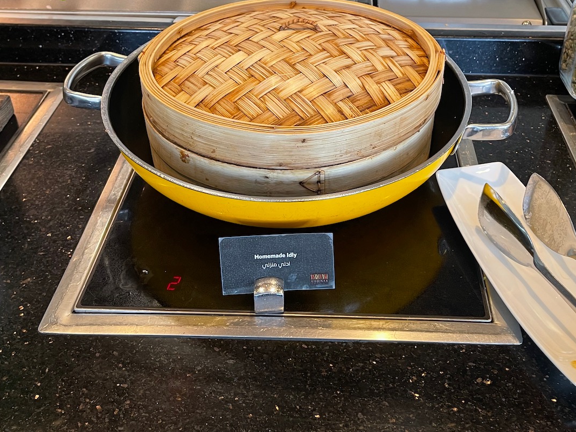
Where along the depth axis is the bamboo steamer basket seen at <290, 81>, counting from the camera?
About 74.9 cm

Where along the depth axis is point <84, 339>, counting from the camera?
About 76.1 cm

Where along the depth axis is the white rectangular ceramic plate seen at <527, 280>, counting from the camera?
About 79.3 cm

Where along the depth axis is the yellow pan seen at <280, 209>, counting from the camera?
About 73.4 cm

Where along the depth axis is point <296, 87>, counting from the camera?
About 74.5 cm

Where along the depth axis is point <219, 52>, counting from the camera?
About 78.2 cm

